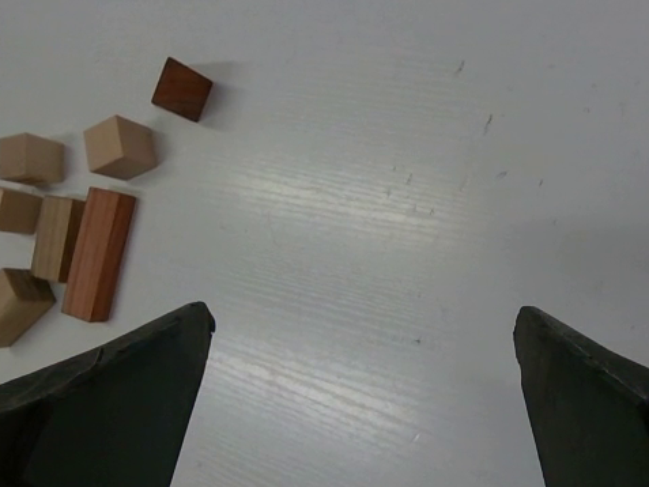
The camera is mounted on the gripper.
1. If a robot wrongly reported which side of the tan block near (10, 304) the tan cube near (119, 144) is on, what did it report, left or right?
left
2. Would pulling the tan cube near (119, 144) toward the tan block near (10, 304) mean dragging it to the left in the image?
yes
